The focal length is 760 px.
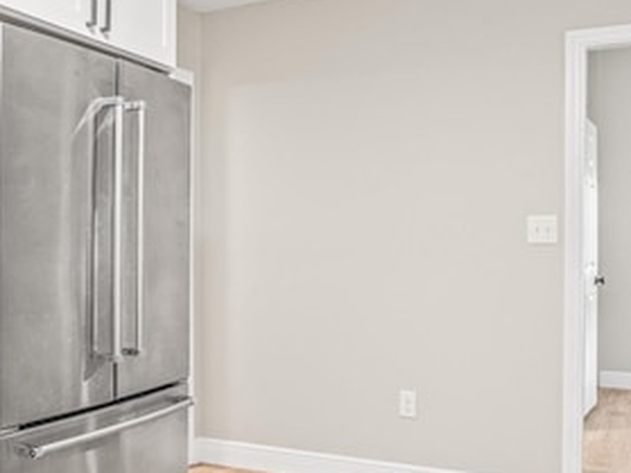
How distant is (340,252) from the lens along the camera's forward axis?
380cm

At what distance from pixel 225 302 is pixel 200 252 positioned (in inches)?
12.1

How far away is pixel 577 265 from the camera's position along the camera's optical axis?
3.34 meters

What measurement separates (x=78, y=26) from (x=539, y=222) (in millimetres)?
2092

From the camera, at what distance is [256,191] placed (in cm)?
401

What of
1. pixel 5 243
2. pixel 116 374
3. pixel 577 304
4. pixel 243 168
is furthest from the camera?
pixel 243 168

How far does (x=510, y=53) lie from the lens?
3.46 meters

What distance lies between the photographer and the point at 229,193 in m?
4.07

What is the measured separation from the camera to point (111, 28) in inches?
97.3

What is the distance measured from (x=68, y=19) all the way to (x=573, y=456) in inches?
105

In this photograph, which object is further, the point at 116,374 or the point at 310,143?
the point at 310,143

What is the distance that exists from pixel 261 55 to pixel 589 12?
62.9 inches

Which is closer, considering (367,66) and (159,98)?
(159,98)

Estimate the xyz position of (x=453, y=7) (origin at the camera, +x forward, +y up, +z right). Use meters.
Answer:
(3.57, 1.05, 0.63)

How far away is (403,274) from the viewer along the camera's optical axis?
12.0ft

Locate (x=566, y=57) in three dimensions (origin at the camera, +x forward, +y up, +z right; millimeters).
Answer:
(3356, 766, 1075)

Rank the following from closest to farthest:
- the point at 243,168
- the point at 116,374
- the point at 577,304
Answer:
the point at 116,374 < the point at 577,304 < the point at 243,168

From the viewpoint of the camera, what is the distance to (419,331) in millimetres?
3629

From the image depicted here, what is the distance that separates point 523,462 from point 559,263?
0.90m

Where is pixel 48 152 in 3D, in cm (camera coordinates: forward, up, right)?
(213, 23, -75)

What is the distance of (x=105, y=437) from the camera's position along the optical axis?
7.62ft

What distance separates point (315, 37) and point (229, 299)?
1.43 meters
